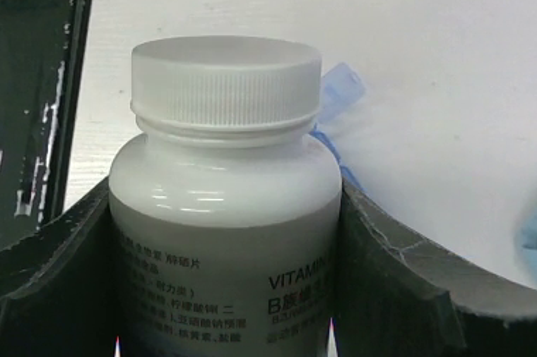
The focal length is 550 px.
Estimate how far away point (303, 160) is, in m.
0.104
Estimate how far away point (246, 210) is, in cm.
9.6
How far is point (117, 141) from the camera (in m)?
0.409
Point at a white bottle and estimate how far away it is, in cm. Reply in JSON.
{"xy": [226, 196], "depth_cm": 9.6}
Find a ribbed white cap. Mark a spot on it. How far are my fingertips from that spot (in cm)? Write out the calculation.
Where the fingertips would meet: pixel (227, 184), depth ≈ 14.9 cm
Ribbed white cap: pixel (214, 83), depth ≈ 9.4 cm
Ahead = object depth − fingertip depth = 9.4 − 14.9 = -5.5 cm
Right of the fingertips ≈ -0.2 cm
Down from the fingertips ≈ -2.3 cm
Straight-line distance = √(ahead² + right² + down²) = √((-5.5)² + (-0.2)² + (-2.3)²) = 6.0 cm
